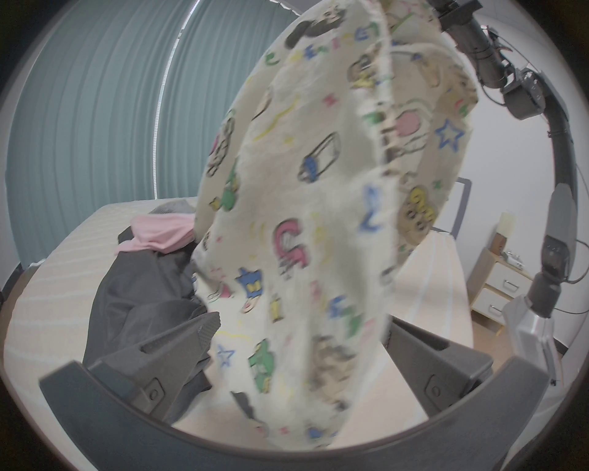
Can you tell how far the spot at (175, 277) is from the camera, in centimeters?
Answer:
Approximately 17.3 cm
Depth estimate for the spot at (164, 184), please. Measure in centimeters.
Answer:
Approximately 103.2 cm
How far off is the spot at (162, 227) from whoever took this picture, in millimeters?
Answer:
Approximately 222 mm
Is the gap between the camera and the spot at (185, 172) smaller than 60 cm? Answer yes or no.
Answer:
No
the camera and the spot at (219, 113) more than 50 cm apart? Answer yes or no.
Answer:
Yes
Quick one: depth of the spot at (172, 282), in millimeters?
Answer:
Approximately 164 mm
